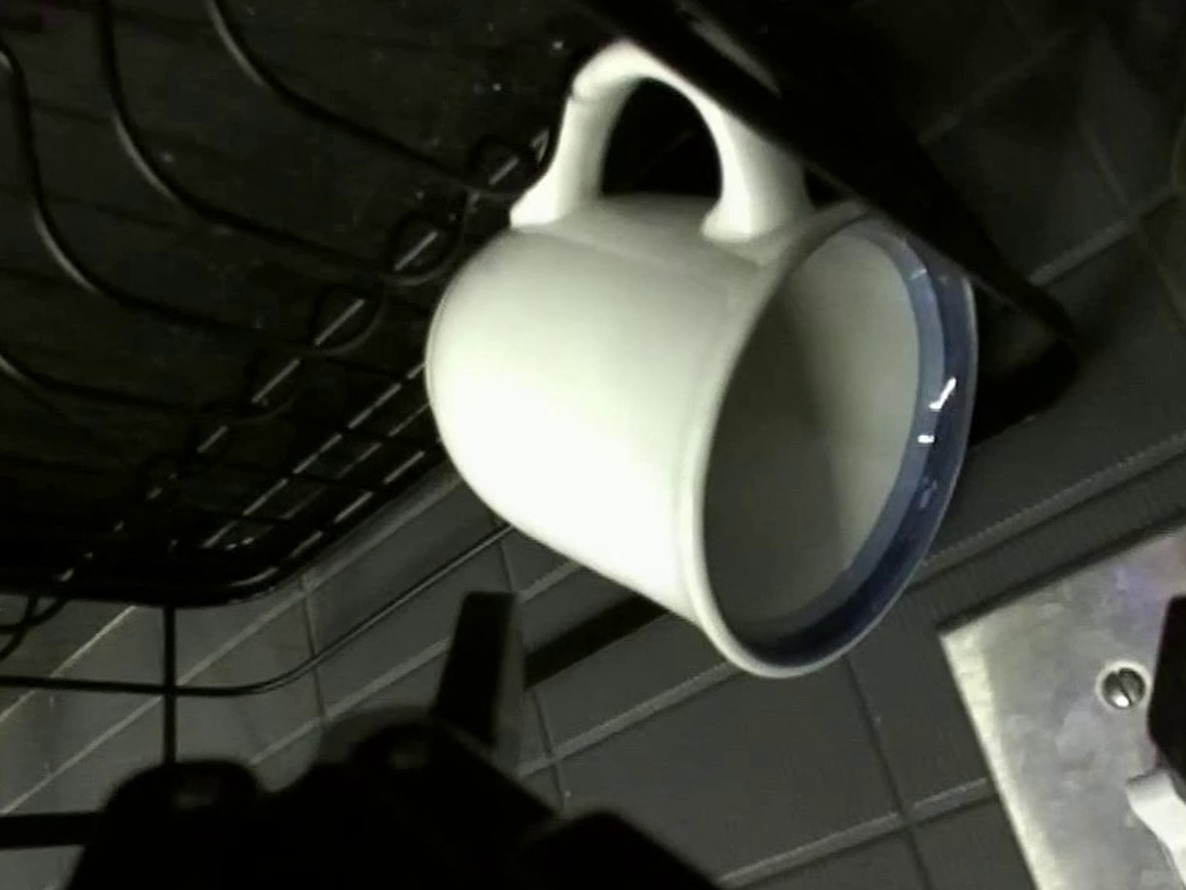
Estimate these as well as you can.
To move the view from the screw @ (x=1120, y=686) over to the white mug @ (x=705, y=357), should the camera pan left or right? left
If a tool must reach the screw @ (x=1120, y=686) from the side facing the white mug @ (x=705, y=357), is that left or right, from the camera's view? left
